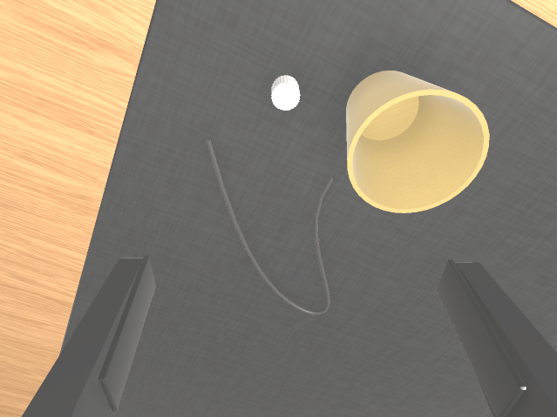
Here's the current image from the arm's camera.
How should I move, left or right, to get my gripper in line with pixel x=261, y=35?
Left.
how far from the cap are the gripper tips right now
188 mm.
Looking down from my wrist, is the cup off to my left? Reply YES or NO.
NO.
